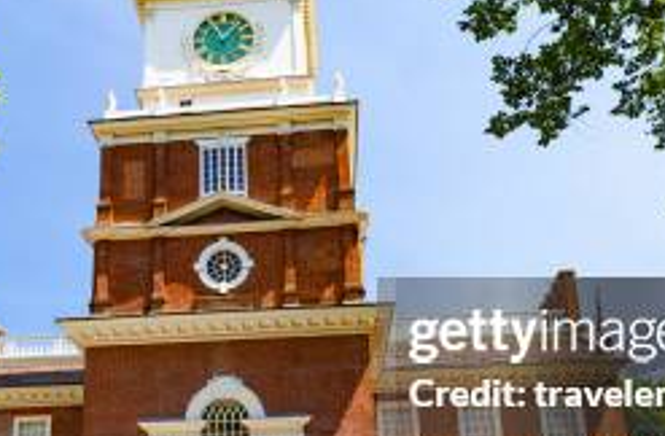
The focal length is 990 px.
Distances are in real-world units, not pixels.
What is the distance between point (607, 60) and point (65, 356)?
2676 centimetres

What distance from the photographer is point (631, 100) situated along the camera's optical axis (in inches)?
414

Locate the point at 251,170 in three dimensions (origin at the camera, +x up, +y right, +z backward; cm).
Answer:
(140, -243, -2909)

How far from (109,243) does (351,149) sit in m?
7.90

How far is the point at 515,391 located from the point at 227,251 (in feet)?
35.1

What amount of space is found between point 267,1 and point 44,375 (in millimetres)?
14197

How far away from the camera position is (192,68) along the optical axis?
31216 millimetres

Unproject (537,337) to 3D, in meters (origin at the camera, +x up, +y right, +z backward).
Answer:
(-3.78, 6.40, -32.58)

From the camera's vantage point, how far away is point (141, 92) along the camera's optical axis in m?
30.9

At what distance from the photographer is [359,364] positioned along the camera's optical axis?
1040 inches

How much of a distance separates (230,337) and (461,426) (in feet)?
27.9

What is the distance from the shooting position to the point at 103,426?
86.6 feet

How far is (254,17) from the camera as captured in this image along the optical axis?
31529mm

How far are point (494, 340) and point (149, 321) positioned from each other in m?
11.1

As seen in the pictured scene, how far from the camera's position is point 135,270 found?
27863mm

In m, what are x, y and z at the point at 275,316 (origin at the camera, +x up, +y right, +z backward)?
(-2.61, -1.56, -26.54)

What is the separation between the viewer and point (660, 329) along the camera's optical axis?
12.9 meters

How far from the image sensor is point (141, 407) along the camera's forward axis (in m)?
26.5
